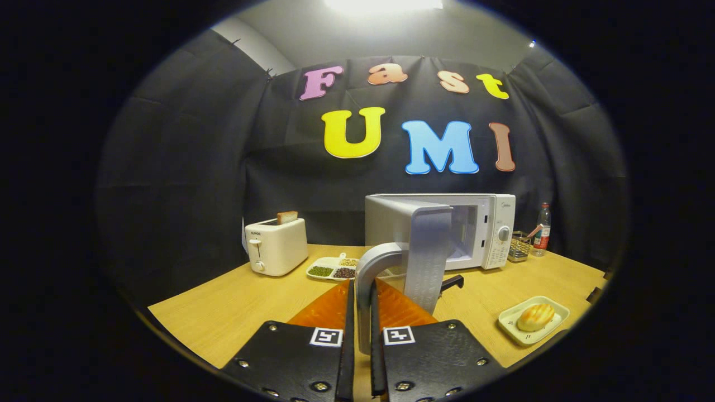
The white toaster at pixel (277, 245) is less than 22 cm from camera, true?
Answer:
no
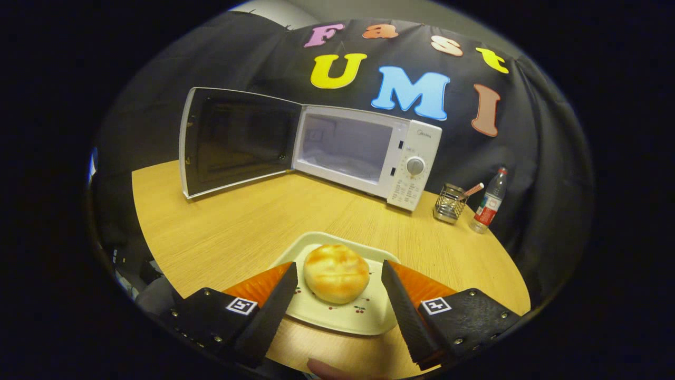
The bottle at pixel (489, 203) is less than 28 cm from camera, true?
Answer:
no
